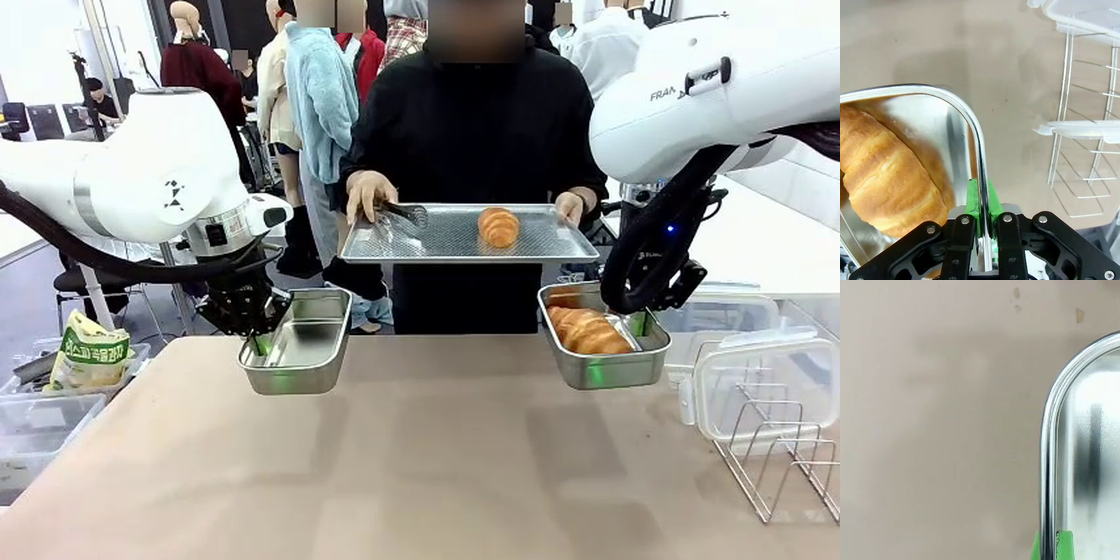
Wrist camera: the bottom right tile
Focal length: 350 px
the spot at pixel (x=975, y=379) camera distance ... 30.8 cm
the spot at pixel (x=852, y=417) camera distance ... 33.0 cm
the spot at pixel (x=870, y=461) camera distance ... 33.4 cm
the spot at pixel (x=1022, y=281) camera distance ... 29.0 cm
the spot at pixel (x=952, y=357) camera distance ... 30.8 cm
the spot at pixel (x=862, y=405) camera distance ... 32.7 cm
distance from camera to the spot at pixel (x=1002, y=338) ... 29.9 cm
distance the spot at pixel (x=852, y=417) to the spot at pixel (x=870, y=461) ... 4.7 cm
